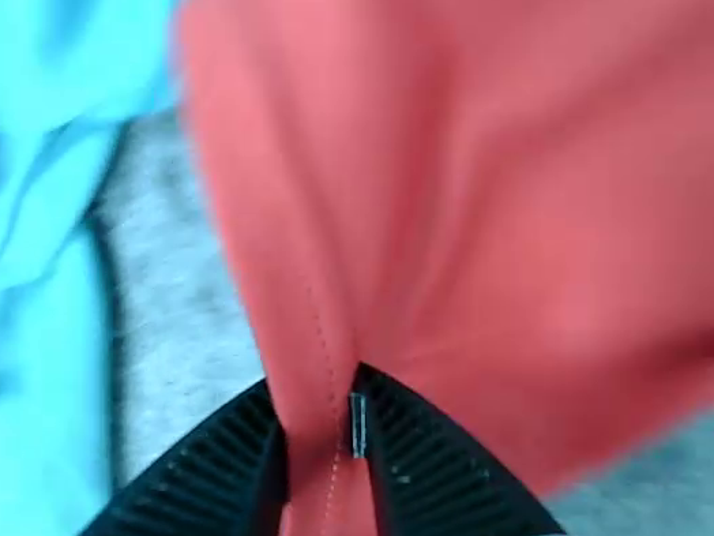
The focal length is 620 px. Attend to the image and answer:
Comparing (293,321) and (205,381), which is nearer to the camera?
(293,321)

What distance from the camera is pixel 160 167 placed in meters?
0.166

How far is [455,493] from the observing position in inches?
3.50

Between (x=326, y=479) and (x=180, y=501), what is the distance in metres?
0.046

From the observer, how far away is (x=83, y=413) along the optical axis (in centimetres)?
19.3

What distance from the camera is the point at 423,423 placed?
4.15 inches

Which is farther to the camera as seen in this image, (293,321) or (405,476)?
(293,321)

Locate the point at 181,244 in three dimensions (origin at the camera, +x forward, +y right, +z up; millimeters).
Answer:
(173, -49, 6)

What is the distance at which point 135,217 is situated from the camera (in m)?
0.171

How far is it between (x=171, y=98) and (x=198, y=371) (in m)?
0.080

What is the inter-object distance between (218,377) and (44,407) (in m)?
0.056

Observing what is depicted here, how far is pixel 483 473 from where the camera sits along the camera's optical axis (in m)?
0.093

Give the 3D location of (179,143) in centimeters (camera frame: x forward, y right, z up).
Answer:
(16.4, -4.7, 3.3)

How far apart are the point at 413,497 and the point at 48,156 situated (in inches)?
5.21

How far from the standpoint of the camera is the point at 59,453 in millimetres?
198

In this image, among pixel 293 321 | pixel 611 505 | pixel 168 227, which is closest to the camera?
pixel 293 321

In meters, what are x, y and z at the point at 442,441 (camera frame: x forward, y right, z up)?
(0.101, 0.014, -0.028)

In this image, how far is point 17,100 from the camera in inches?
6.22

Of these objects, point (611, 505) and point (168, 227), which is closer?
point (168, 227)

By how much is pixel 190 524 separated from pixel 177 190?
0.342 ft

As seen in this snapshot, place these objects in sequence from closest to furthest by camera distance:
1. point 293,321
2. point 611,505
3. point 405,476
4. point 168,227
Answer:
1. point 405,476
2. point 293,321
3. point 168,227
4. point 611,505

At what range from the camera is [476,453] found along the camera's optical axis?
97 mm

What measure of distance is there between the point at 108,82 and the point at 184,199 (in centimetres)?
3.4
